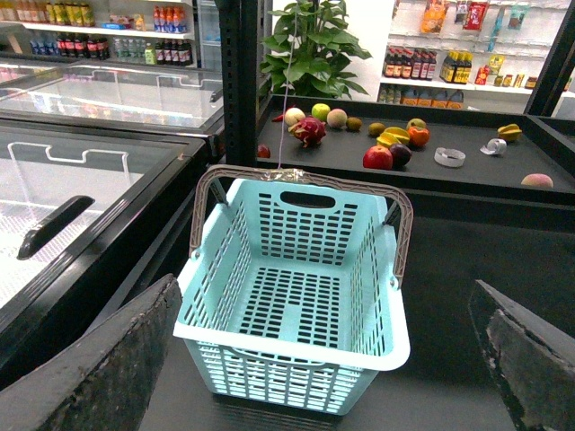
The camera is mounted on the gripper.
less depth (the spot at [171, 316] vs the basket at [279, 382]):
The spot at [171, 316].
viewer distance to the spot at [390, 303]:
44.6 cm.
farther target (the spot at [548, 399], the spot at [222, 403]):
The spot at [222, 403].
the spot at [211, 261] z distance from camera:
54.6 cm.
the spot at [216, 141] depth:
101.2 cm.
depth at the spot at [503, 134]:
150.1 cm.
